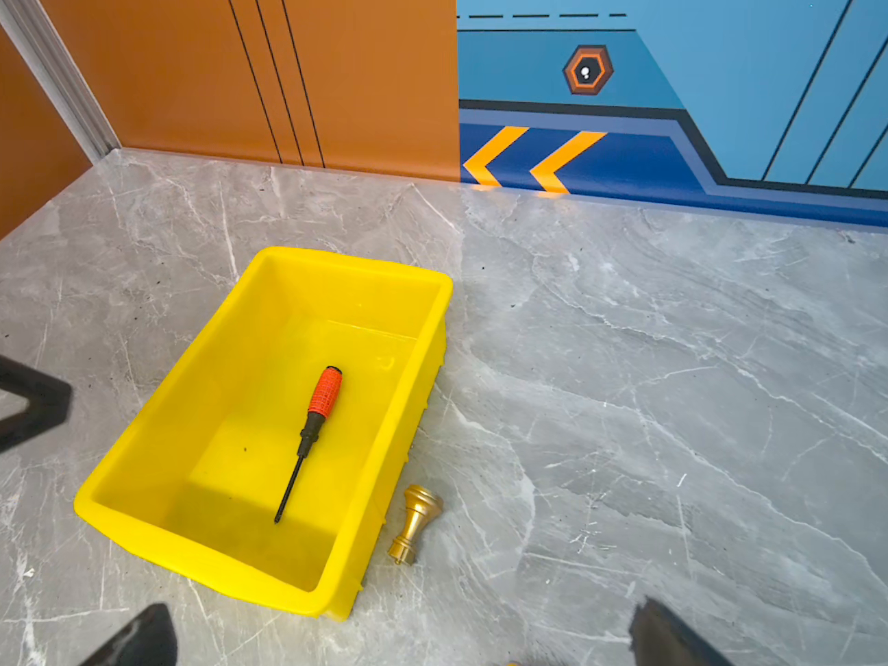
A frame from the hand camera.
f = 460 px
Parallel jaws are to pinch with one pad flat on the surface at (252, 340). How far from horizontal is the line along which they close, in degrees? 2
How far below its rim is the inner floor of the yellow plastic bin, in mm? 74
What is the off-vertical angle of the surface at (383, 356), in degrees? 89
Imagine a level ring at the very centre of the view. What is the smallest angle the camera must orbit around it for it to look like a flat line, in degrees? 48
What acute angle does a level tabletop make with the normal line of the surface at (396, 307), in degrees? 0
